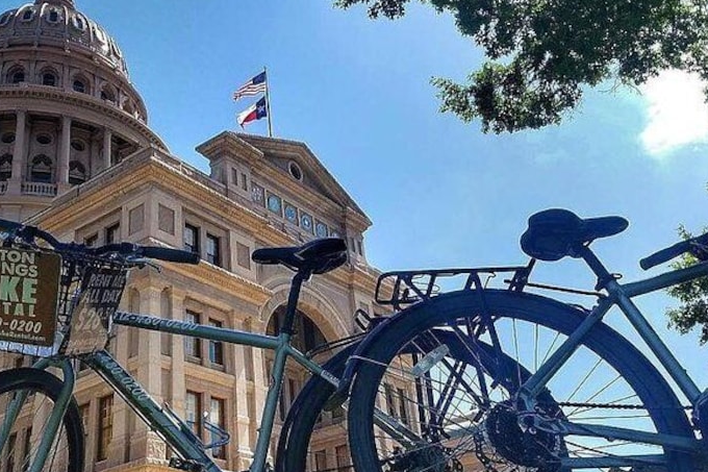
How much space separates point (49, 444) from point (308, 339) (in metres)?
29.2

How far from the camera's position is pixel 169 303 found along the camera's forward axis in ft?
77.4

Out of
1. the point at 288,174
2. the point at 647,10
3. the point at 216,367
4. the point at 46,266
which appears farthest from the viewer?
the point at 288,174

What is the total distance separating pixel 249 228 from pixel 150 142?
22959 millimetres

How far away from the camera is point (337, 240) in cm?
418

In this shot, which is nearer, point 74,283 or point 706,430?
point 706,430

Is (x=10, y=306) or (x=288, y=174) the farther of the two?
(x=288, y=174)

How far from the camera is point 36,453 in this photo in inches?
153

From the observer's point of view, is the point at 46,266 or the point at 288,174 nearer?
the point at 46,266

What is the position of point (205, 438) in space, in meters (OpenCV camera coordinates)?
(-4.41, 6.00, 21.53)

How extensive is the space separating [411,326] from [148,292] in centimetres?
2080

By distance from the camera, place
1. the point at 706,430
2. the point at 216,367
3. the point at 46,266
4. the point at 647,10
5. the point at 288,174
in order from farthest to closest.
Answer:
the point at 288,174 > the point at 216,367 > the point at 647,10 > the point at 46,266 > the point at 706,430

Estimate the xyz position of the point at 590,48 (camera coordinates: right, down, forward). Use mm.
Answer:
(2812, -2225, 8494)

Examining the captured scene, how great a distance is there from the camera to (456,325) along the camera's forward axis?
139 inches

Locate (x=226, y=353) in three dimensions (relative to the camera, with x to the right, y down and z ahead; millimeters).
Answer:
(-4455, 4106, 25221)

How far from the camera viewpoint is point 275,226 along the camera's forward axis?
30135mm

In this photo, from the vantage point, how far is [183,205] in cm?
2582

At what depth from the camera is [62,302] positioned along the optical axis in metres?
3.90

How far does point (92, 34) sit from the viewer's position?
5230cm

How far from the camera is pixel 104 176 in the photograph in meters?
26.4

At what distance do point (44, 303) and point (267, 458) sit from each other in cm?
147

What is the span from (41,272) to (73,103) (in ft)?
145

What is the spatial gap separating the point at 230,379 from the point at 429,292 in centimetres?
2193
